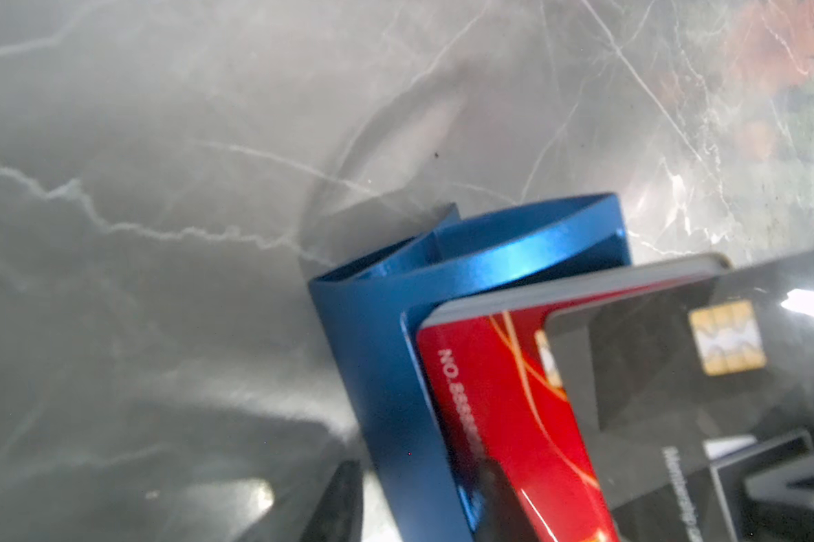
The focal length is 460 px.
Prompt: Measuring the gap starting at the dark card at <787, 378> and ending at the gripper, which direction would the ruler point, from the camera's view, left or right?
Response: left

Prompt: If I crop a thin strip at a time from the right side, which of the dark card at <787, 378> or the red card at <507, 414> stays in the picture longer?
Response: the red card

